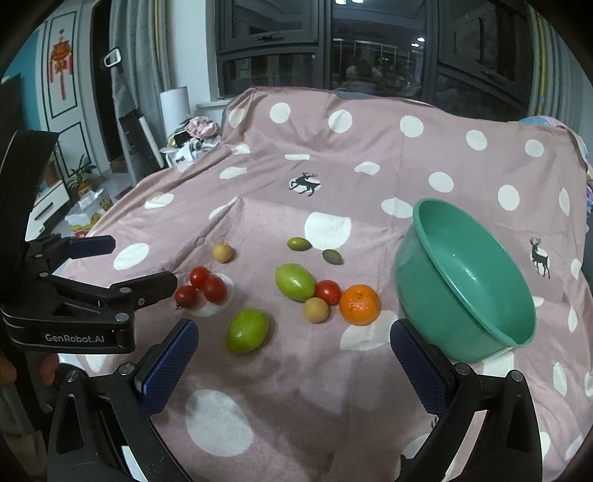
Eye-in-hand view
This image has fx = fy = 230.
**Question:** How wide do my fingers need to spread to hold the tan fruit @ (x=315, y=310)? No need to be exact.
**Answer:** Approximately 3 cm

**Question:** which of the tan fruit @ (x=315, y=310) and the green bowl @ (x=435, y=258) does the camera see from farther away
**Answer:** The tan fruit

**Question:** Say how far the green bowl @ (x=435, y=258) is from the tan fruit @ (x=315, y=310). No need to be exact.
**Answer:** Approximately 13 cm

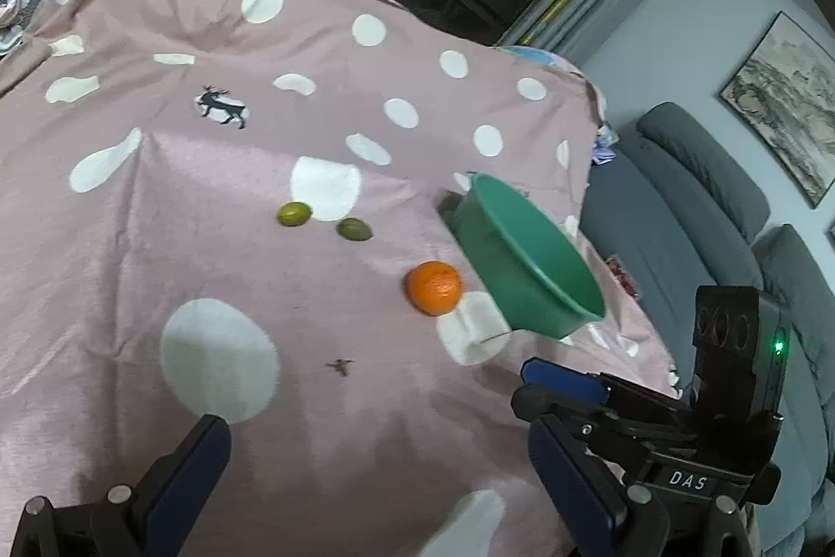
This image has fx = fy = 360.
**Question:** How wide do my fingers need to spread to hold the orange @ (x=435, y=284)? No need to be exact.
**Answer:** Approximately 4 cm

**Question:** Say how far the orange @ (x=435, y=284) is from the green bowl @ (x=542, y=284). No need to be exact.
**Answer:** Approximately 9 cm

